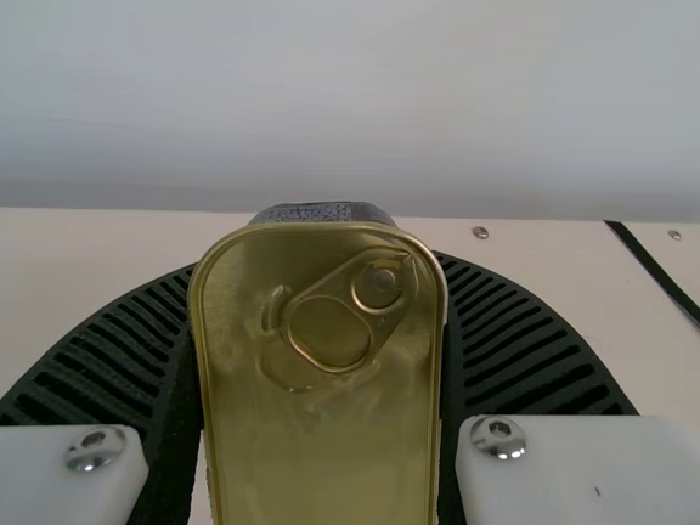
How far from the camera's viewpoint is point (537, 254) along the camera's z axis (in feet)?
1.36

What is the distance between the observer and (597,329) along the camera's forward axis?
0.37 m

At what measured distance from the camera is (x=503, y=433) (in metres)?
0.07

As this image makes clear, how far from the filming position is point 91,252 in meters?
0.29

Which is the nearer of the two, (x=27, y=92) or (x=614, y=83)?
(x=27, y=92)

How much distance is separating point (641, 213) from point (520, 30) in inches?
13.97

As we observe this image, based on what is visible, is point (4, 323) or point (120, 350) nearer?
point (120, 350)

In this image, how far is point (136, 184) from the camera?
351mm

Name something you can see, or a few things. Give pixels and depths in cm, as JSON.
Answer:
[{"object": "can", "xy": [325, 396], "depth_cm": 10.3}]

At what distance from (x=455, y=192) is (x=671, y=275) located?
0.23m

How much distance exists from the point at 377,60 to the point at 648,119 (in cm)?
30.6

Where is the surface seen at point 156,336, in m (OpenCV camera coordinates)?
(-0.040, 0.015, 0.098)

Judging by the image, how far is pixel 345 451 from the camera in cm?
10.5

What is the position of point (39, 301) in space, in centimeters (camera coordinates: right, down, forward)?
(-16.6, 2.1, 25.5)

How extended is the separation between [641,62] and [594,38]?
2.59 inches

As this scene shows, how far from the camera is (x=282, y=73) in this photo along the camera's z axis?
1.059 ft

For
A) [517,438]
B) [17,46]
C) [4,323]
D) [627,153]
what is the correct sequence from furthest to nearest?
[627,153]
[17,46]
[4,323]
[517,438]

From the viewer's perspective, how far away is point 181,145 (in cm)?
34.0
